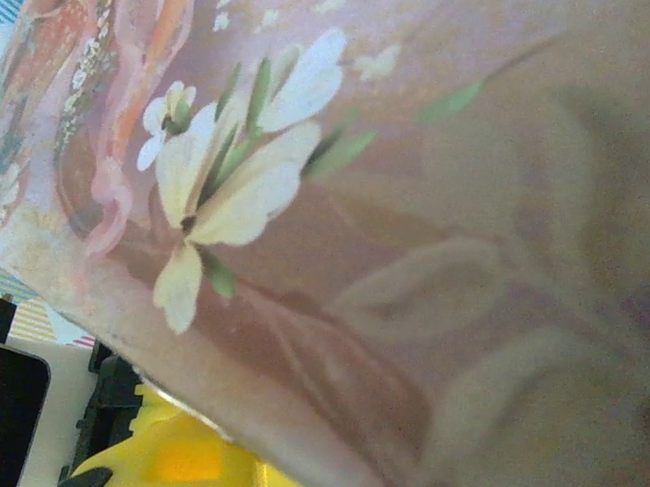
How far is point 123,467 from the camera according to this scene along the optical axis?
2.49 inches

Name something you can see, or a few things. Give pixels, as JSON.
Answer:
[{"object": "pink tin", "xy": [406, 195]}]

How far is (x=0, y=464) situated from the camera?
0.123 m

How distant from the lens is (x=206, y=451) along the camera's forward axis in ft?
0.221

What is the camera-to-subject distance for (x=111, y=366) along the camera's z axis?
15.6 cm

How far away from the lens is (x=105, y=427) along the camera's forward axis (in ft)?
0.481

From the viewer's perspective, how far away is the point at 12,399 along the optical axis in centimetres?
12.7

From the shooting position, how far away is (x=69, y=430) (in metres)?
0.147

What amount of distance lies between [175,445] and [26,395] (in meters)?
0.093

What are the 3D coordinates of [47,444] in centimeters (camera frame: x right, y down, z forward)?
(-8.7, 6.3, 13.8)

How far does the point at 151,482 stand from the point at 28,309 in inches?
26.75

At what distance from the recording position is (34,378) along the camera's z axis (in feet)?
0.438

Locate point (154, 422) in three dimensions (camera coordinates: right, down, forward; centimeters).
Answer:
(-5.2, 5.5, 13.7)
